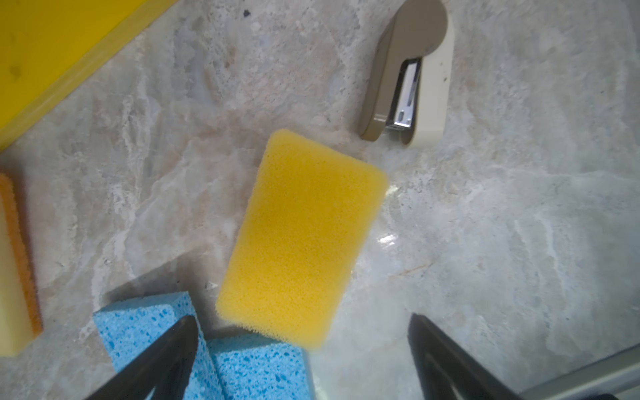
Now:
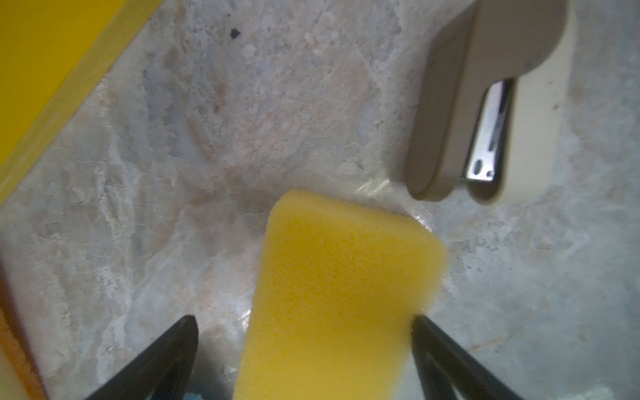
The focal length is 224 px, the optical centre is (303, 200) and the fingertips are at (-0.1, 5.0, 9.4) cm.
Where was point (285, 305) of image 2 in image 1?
[272, 209]
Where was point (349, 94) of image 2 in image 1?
[323, 66]
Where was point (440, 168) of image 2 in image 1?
[374, 114]
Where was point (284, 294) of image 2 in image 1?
[272, 200]
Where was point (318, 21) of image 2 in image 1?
[305, 13]
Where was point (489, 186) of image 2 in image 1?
[409, 132]
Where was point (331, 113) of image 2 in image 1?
[310, 78]
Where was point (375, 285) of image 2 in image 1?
[337, 198]
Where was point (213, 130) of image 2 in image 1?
[222, 81]
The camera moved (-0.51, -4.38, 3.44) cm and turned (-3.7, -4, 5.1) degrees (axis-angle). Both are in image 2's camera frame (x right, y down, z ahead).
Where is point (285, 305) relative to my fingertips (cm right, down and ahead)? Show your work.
In image 1: (272, 209)
Lens distortion: small
With the camera's turn undone = (272, 209) rotated by (3.7, 4, -5.1) degrees = (288, 197)
Parallax in y = 197 - 305 = -108 px
Pixels from centre = 197 - 200 = -3 px
Depth = (focal length · move down - pixels from centre · move ahead) / parallax = (224 · (-4.38) - (-3) · 3.44) / (-108) = (-981.12 - (-10.32)) / (-108) = -970.8 / (-108) = 9.0 cm
Right of the camera ≈ -0.7 cm
Down from the camera ≈ 3.9 cm
Offset = (right, down, depth) - fingertips = (-0.7, 3.9, 9.0) - (-0.1, 5.0, 9.4) = (-0.6, -1.1, -0.4) cm
Between the fingers? maybe
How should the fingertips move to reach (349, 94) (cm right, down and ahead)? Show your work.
In image 1: (323, 66)
Lens distortion: small, but non-square pixels can throw off triangulation
Estimated depth ≈ 9.6 cm
Right of the camera ≈ 2.0 cm
Down from the camera ≈ -4.2 cm
Offset = (right, down, depth) - fingertips = (2.0, -4.2, 9.6) - (-0.1, 5.0, 9.4) = (2.1, -9.2, 0.2) cm
Between the fingers? no
